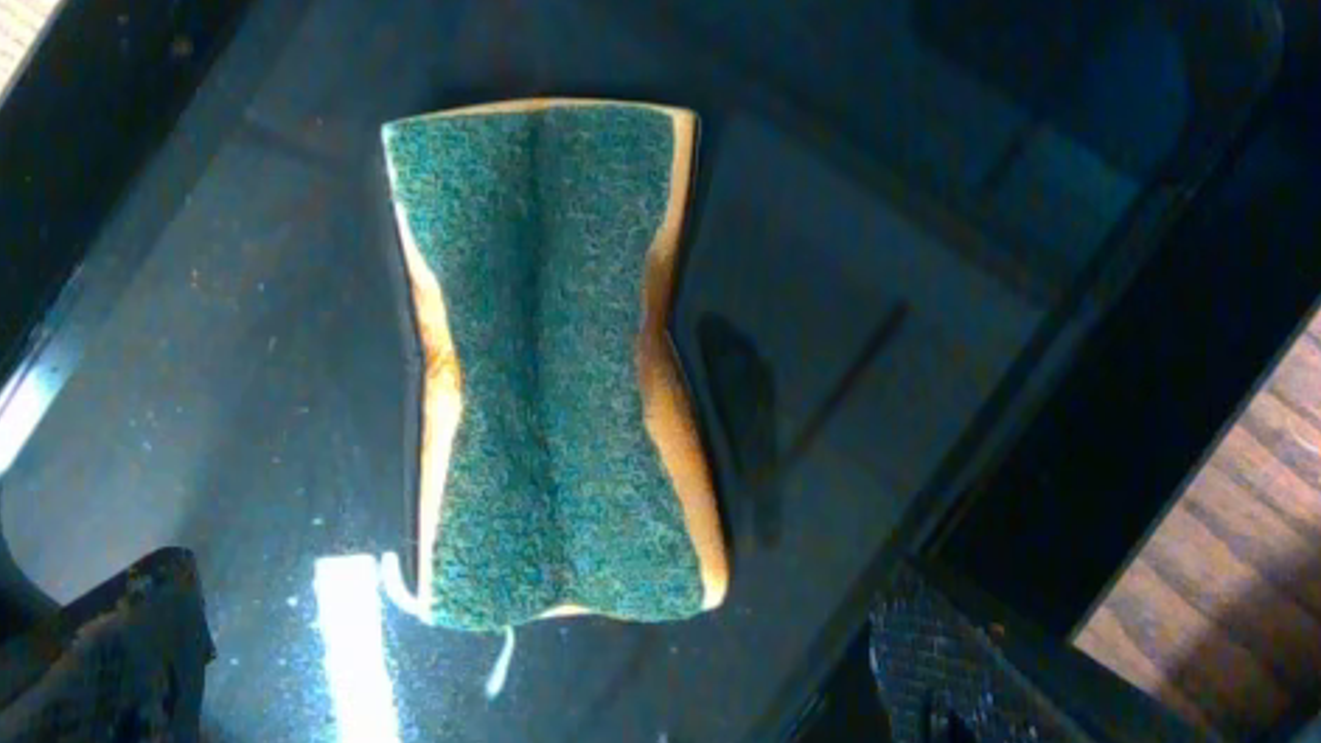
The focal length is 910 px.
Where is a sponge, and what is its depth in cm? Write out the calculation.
Position in the image: (556, 363)
Opposite edges: (524, 103), (560, 614)
Span in pixels = sqrt((560 - 524)^2 + (614 - 103)^2) = 512 px
Real span: about 8.6 cm
Distance = focal length * real span / span in pixels = 910 * 8.6 / 512 = 15.3 cm
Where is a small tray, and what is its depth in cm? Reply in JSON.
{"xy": [60, 194], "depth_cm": 17.4}
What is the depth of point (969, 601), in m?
0.074
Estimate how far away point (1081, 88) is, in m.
0.174
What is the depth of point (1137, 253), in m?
0.173
